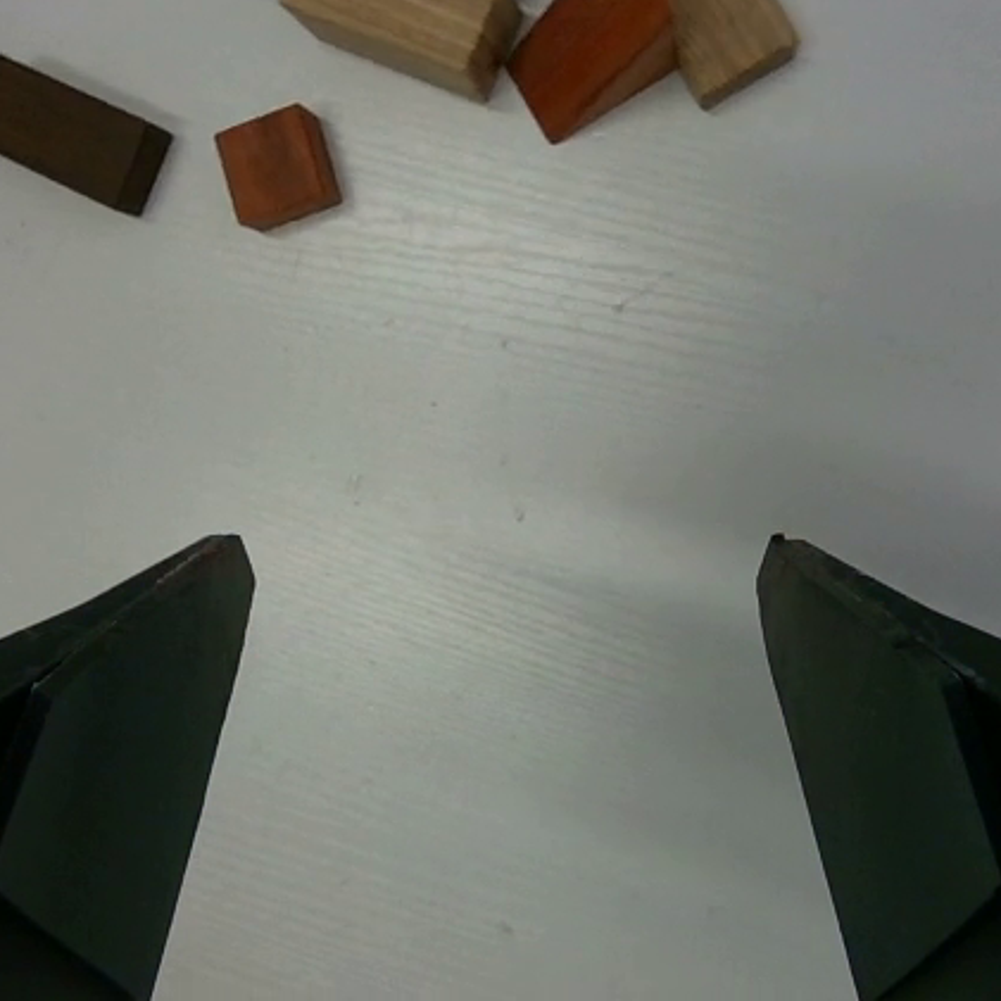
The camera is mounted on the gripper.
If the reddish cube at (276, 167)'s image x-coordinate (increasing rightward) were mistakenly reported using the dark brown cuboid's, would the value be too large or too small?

Too small.

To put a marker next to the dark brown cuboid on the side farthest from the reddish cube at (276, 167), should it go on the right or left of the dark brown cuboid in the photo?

Left.

